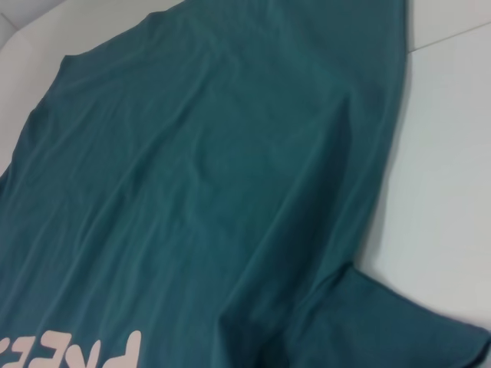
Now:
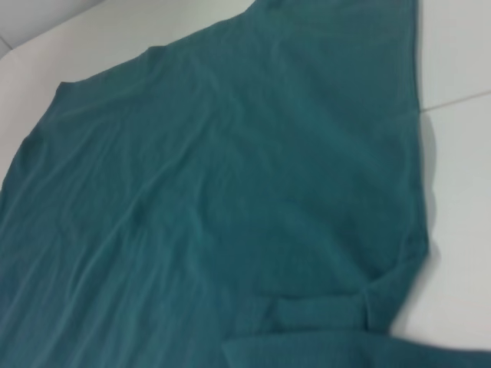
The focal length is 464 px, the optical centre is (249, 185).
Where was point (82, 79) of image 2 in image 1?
[85, 51]
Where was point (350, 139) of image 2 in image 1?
[342, 82]
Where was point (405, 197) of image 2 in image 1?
[394, 132]
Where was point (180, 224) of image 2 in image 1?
[179, 177]
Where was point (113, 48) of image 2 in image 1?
[115, 19]
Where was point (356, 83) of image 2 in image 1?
[349, 28]
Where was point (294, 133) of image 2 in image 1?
[288, 82]
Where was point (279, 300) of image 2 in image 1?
[272, 238]
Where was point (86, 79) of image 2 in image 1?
[89, 51]
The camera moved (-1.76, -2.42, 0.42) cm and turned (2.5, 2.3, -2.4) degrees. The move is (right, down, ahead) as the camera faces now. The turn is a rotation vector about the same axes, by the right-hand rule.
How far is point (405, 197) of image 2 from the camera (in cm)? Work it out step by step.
Match in image 1: (394, 132)
Lens distortion: small
With the camera's turn undone = (394, 132) rotated by (-2.5, -2.3, 2.4) degrees = (375, 159)
Disparity in y = 159 − 197 = -38 px
Pixels from centre = 159 − 185 = -26 px
Depth = (focal length × move down − pixels from centre × move ahead) ÷ disparity = (464 × (-2.42) − (-26) × 0.42) ÷ (-38) = (-1122.88 − (-10.92)) ÷ (-38) = -1111.96 ÷ (-38) = 29.3 cm
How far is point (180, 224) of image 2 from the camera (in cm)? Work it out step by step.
Match in image 1: (179, 177)
Lens distortion: small
With the camera's turn undone = (179, 177) rotated by (-2.5, -2.3, 2.4) degrees = (160, 194)
Disparity in y = 194 − 224 = -30 px
Pixels from centre = 194 − 185 = 9 px
Depth = (focal length × move down − pixels from centre × move ahead) ÷ disparity = (464 × (-2.42) − 9 × 0.42) ÷ (-30) = (-1122.88 − 3.78) ÷ (-30) = -1126.66 ÷ (-30) = 37.6 cm
